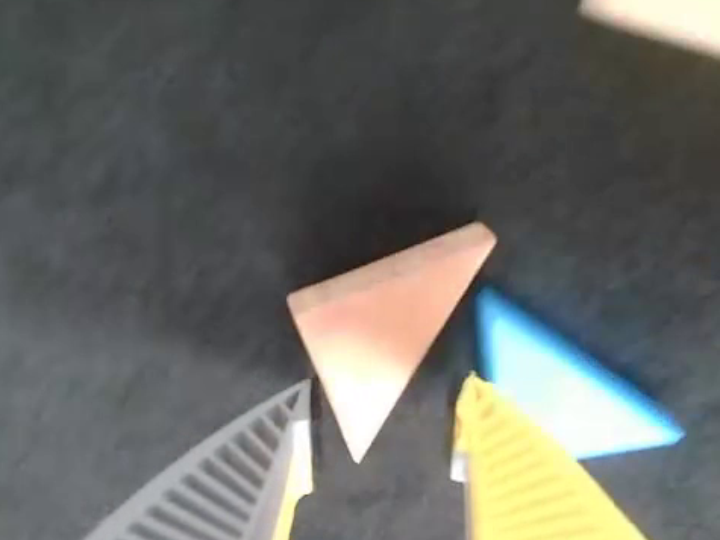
Could you tell me how far apart the tan triangle at pixel x=385, y=322 and the light blue triangle at pixel x=567, y=390 really are, in cm? Number only.
3.6
How far back from the lens is the tan triangle at pixel x=385, y=322, in cm? Number only.
11.5
please estimate depth for the light blue triangle at pixel x=567, y=390
Report lengths in cm. Number only.
12.2
